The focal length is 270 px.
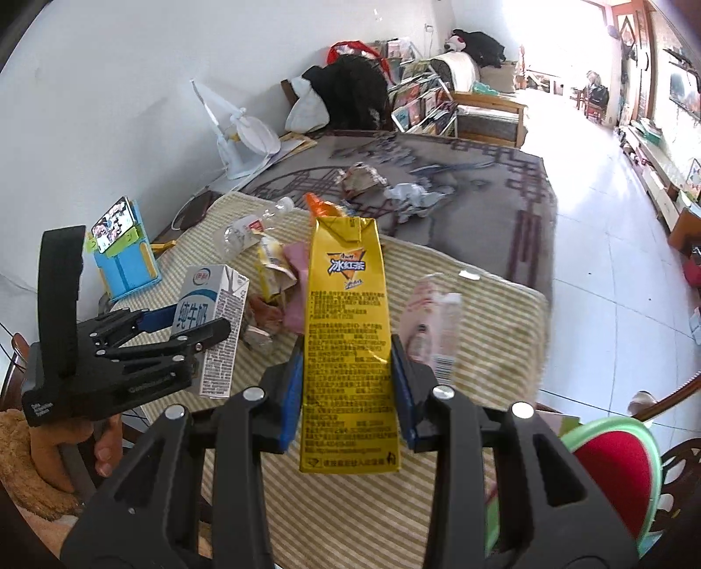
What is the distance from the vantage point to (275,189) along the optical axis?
0.616 meters

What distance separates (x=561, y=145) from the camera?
6.385ft

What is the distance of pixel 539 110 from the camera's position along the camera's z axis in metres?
2.709

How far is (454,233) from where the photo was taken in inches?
15.54

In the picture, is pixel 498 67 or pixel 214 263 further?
pixel 498 67

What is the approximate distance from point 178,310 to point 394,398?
0.199m

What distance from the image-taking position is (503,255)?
0.345 meters

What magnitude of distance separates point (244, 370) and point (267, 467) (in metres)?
0.130

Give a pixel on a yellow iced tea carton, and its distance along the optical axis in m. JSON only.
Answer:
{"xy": [346, 342], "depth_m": 0.112}

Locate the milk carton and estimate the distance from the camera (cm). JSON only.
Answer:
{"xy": [224, 359], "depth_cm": 19.3}

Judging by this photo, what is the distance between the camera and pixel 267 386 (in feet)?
0.274

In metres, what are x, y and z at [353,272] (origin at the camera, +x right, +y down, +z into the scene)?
(0.002, -0.001, 0.132)

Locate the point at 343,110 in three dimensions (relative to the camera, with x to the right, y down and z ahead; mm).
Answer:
(-21, -598, 854)

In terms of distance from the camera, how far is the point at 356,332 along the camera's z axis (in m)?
0.115

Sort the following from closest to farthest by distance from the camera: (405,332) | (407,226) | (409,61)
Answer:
(405,332)
(407,226)
(409,61)

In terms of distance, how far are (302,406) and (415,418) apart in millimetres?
47

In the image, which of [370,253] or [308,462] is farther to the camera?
[370,253]

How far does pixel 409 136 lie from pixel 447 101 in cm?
129.4

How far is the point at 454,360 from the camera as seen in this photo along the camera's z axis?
258 mm
